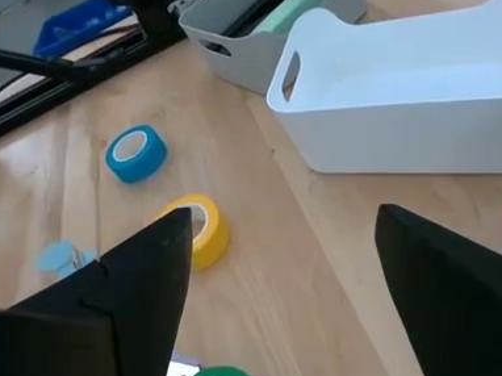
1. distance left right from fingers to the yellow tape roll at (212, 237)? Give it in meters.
Estimate: 0.035 meters left.
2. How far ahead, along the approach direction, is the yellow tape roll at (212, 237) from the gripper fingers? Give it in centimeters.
Close to 19.4 centimeters.
